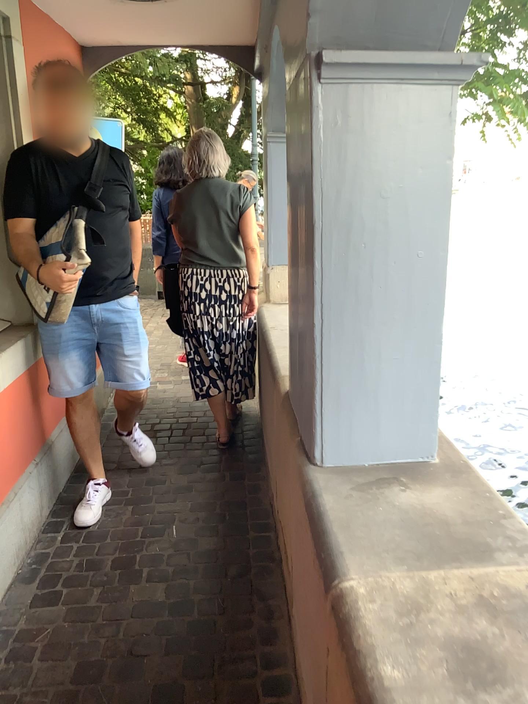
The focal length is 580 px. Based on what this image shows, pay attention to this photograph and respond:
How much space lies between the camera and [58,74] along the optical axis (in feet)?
7.53

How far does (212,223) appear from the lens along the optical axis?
2961 millimetres

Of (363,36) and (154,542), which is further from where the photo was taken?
(154,542)

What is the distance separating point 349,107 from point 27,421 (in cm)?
183

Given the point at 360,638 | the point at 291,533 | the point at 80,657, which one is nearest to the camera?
the point at 360,638

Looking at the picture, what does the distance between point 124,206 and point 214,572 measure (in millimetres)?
1489

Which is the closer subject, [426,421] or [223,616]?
[426,421]

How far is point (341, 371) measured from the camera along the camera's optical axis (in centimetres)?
140

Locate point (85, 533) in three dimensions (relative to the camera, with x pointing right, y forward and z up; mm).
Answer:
(-732, 2410, -780)

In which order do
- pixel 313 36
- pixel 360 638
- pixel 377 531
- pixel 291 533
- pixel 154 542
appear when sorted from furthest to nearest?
pixel 154 542, pixel 291 533, pixel 313 36, pixel 377 531, pixel 360 638

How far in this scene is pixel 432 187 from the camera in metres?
1.29

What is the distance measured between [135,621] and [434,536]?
1.20 m

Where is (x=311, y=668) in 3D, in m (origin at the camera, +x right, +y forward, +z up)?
(0.10, 1.27, -0.70)

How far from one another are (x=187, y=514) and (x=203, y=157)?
5.69 feet

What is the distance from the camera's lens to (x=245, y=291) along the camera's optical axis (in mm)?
3086

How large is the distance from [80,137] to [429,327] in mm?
1675

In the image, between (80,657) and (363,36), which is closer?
(363,36)

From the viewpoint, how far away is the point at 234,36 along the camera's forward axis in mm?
3275

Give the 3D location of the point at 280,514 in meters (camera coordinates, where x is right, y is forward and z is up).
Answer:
(0.05, 1.57, -0.46)

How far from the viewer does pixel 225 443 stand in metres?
3.27

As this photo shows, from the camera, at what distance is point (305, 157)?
4.26 feet

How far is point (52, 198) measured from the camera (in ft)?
7.34

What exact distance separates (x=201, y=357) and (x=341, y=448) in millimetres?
1789
